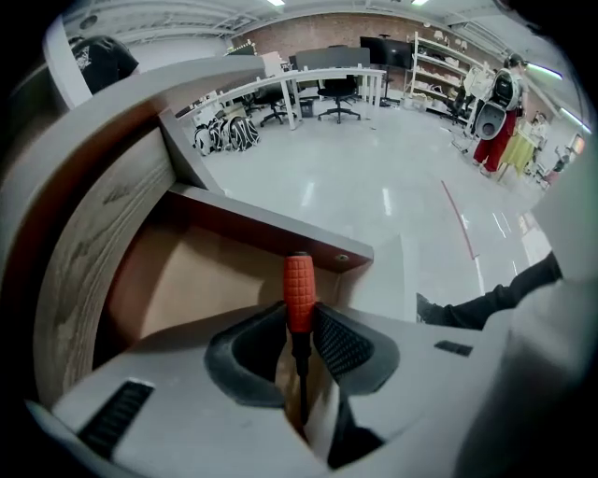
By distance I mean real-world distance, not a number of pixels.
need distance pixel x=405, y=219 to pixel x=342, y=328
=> ~99.9 centimetres
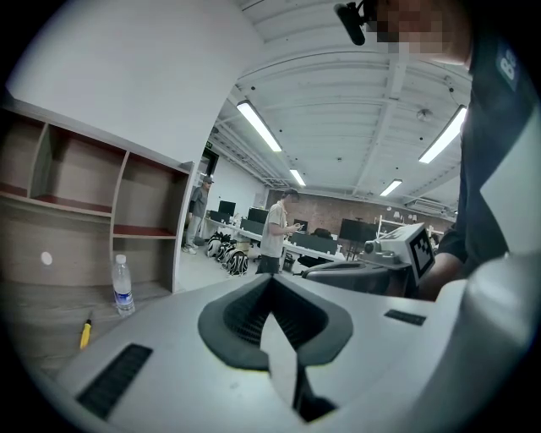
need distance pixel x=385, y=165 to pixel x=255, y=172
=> ~349.4 centimetres
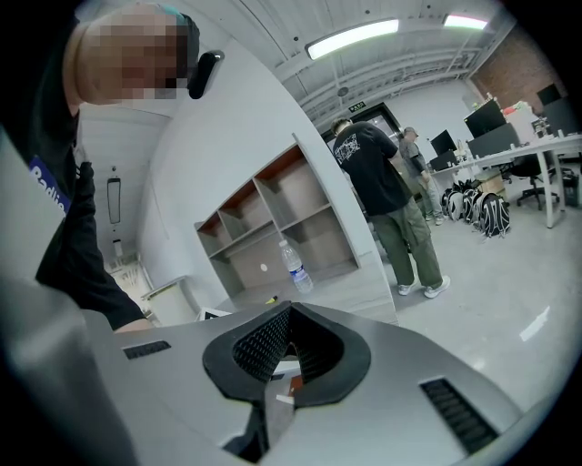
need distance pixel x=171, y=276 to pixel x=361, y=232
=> ~204.1 centimetres
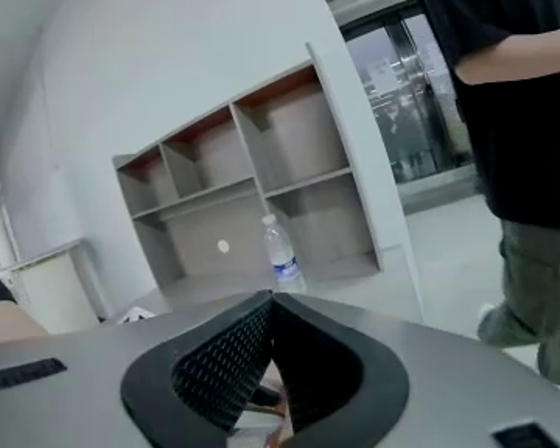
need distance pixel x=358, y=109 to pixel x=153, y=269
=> ~86.4 centimetres
